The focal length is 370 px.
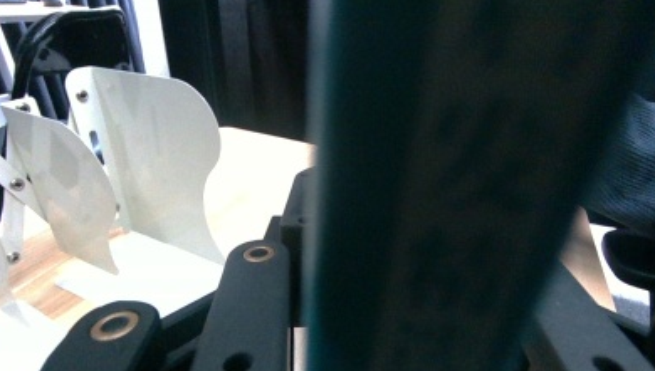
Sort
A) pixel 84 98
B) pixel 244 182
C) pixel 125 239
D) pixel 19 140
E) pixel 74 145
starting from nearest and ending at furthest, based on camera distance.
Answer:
pixel 74 145 → pixel 19 140 → pixel 84 98 → pixel 125 239 → pixel 244 182

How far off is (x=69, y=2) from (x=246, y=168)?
179.4 cm

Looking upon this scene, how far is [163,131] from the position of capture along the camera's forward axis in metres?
0.308

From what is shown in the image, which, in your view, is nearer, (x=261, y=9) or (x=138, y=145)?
(x=138, y=145)

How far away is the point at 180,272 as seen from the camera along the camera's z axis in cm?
34.2

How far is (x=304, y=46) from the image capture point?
1.480 m

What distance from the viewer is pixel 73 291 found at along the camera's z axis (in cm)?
31.8

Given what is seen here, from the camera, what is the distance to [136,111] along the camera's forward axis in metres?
0.314

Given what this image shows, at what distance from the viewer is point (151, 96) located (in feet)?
0.978

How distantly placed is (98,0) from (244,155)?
1.809 metres

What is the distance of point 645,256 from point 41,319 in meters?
0.550

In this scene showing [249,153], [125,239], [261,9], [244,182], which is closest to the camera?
[125,239]

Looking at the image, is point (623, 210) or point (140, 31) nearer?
point (623, 210)

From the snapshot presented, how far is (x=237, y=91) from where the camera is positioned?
1.579 meters

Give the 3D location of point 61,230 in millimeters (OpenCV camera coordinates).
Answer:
(-227, 39, 316)

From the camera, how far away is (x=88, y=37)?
88.3 centimetres

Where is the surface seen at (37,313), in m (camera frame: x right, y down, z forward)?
(-0.231, 0.102, 0.295)

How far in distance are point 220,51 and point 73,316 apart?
53.82 inches

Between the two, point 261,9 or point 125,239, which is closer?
point 125,239

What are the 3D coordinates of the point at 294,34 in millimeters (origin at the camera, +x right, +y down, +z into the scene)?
(-131, -610, 1472)

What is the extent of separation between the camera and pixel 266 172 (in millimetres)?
530

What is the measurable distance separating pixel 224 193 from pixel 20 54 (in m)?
0.610

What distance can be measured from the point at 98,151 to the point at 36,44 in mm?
596
